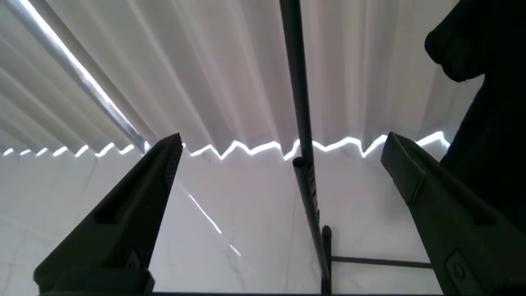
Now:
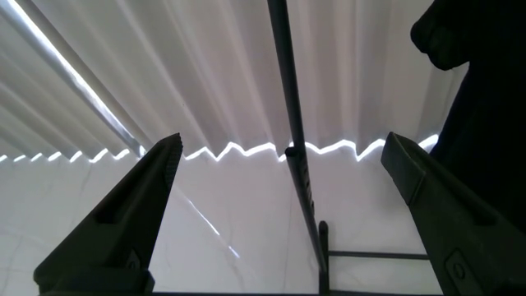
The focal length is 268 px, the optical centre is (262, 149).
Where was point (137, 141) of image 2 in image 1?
[142, 137]
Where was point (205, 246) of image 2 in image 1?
[207, 245]
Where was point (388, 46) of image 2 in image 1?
[399, 50]
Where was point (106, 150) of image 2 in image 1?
[112, 145]
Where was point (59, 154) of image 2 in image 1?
[65, 148]
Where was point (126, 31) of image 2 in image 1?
[133, 29]
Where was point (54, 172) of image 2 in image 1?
[59, 167]
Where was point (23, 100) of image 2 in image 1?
[30, 94]
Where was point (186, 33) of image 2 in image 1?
[193, 32]
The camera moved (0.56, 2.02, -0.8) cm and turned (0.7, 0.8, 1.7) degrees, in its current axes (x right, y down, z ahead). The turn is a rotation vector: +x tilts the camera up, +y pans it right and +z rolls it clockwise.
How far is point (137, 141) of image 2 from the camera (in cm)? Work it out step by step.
Same point in image 1: (142, 137)
Lens distortion: small
With the camera's turn undone = (142, 137) rotated by (-0.7, -0.8, -1.7) degrees = (137, 144)
Shift in y = 144 - 141 = 3 px, too small to triangulate
Estimated depth ≈ 156.6 cm
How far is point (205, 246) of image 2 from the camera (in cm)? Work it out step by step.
Same point in image 1: (207, 245)
Lens distortion: small
With the camera's turn undone = (207, 245) rotated by (-0.7, -0.8, -1.7) degrees = (206, 251)
Shift in y = 251 - 246 = 5 px, too small to triangulate
Estimated depth ≈ 119.6 cm
